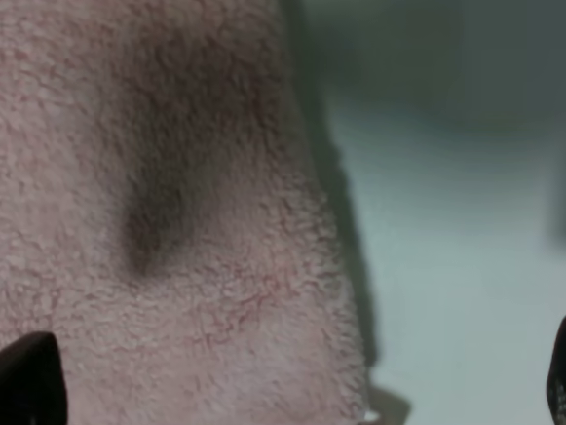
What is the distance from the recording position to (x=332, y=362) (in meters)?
0.147

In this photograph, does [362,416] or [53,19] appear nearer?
[53,19]

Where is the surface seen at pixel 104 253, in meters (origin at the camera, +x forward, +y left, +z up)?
(0.144, 0.043, -0.010)

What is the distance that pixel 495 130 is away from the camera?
139 mm

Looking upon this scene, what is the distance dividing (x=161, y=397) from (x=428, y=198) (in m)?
0.086

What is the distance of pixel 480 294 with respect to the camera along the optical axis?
0.504 ft

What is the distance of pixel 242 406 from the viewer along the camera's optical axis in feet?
0.506

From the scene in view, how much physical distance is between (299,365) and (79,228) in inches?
2.50

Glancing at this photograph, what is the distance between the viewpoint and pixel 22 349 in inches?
4.34

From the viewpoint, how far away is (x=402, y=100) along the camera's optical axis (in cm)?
13.8

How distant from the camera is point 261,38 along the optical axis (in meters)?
0.126

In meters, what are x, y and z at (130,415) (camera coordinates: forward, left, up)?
(0.159, 0.041, -0.055)

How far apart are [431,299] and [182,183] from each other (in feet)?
0.233

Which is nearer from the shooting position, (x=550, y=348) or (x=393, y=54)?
(x=393, y=54)

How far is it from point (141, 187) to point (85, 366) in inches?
2.08

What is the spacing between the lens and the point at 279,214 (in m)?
0.137

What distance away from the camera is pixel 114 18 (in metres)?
0.125

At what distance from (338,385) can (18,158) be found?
0.094 m

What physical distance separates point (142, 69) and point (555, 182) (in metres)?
0.099

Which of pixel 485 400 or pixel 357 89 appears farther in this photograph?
pixel 485 400

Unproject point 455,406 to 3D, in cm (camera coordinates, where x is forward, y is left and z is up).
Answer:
(16.6, -4.8, -5.5)
